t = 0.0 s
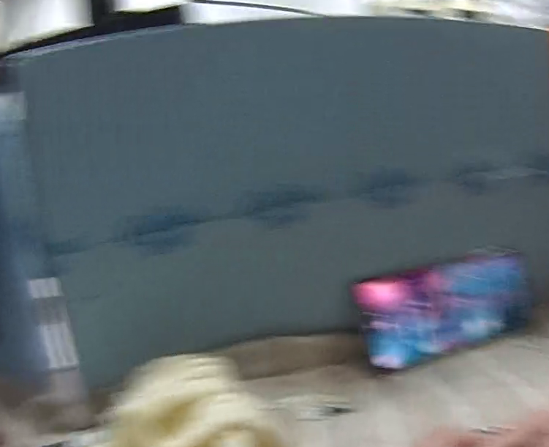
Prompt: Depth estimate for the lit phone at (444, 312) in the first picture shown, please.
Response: 42 cm

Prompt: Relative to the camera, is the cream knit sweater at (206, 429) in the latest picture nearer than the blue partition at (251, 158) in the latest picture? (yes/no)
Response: yes

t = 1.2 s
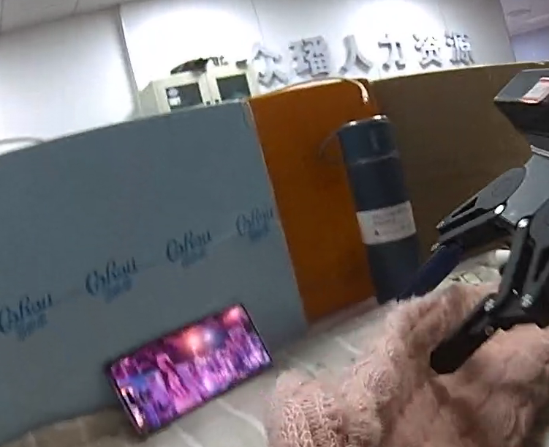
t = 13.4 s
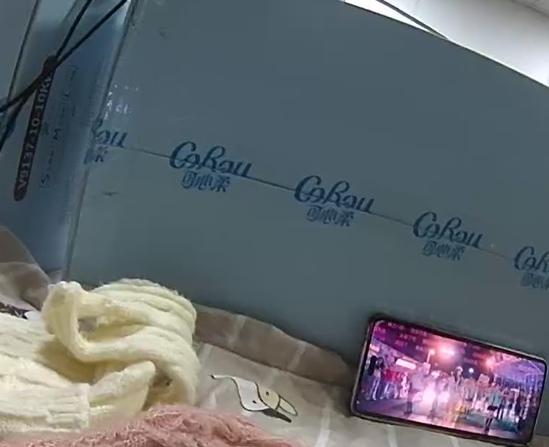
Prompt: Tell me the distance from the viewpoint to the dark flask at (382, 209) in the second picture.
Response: 62 cm

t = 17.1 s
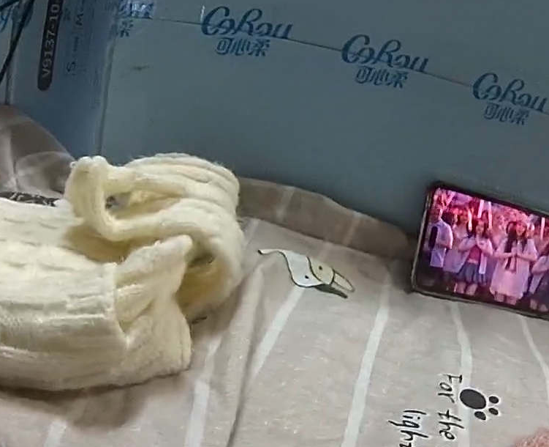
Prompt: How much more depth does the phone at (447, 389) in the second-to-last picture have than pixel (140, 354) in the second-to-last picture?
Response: 13 cm

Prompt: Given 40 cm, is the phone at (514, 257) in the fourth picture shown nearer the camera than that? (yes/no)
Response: yes

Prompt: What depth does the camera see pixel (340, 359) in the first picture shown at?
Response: 40 cm

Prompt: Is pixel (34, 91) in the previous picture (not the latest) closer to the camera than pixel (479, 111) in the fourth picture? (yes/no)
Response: no

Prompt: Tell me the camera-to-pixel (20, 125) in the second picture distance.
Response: 364 cm

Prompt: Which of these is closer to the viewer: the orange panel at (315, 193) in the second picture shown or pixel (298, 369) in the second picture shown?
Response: pixel (298, 369) in the second picture shown

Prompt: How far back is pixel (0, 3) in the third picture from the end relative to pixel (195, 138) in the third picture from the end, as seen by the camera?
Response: 260 cm

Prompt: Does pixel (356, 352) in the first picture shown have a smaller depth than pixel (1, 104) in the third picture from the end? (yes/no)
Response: yes

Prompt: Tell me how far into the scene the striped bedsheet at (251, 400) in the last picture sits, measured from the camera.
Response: 20 cm

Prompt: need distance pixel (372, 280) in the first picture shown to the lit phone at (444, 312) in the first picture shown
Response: 7 cm

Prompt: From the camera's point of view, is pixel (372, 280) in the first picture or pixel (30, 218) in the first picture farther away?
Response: pixel (372, 280) in the first picture

